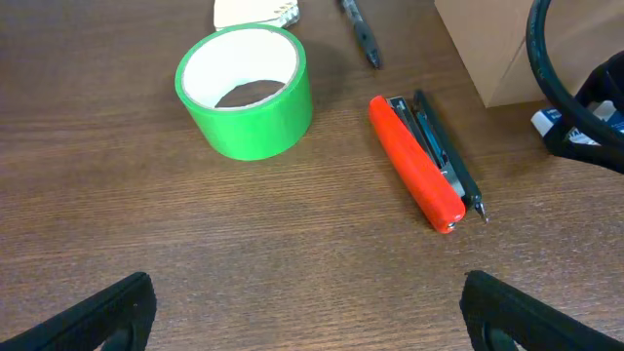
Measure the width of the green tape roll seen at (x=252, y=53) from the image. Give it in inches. roughly 3.2 inches
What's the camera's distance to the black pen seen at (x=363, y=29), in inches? Approximately 11.1 inches.
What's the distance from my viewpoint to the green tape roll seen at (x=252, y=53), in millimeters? The depth is 246 millimeters.
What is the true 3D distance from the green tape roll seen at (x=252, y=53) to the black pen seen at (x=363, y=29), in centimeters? About 10.6 centimeters, straight-line.
